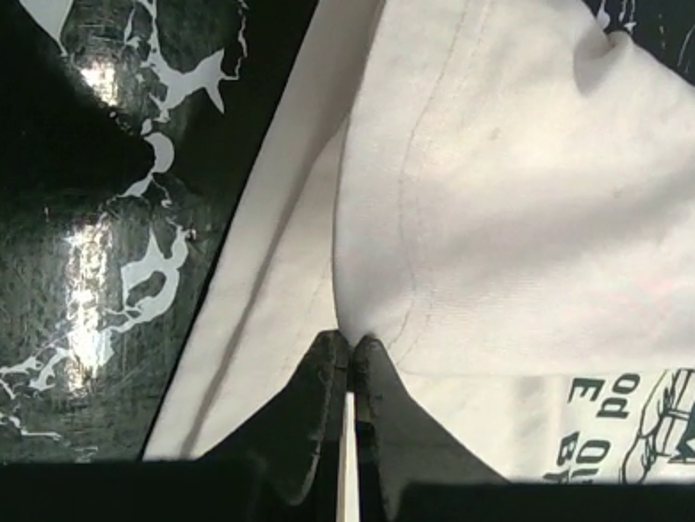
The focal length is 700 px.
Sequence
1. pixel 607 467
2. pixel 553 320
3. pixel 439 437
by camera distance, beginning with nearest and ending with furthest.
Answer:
pixel 439 437
pixel 553 320
pixel 607 467

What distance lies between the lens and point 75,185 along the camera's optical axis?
158 mm

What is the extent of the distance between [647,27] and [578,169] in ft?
0.194

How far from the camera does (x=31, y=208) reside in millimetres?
155

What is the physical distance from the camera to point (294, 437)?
0.087 meters

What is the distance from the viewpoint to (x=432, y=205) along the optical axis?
18.9cm

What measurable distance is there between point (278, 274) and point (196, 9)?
7.3cm

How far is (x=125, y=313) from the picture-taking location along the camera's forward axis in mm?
179

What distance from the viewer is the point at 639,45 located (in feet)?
0.779

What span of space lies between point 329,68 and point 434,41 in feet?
0.091

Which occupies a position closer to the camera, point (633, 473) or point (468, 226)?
point (468, 226)

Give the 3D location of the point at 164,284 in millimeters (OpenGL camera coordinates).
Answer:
(-48, -6, -181)

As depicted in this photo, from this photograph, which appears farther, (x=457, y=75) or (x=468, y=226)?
(x=468, y=226)

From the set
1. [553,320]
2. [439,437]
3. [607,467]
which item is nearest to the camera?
[439,437]

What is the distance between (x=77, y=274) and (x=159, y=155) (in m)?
0.035

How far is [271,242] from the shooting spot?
18.9 cm

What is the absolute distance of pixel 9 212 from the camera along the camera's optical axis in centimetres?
15.3

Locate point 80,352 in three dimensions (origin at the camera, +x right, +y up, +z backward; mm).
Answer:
(-68, -23, -177)

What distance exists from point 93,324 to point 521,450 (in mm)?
203

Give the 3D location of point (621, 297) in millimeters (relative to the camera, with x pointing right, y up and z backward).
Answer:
(106, -14, -266)

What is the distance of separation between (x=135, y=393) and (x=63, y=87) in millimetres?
85

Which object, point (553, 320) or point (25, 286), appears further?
point (553, 320)

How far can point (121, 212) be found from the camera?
0.166 meters
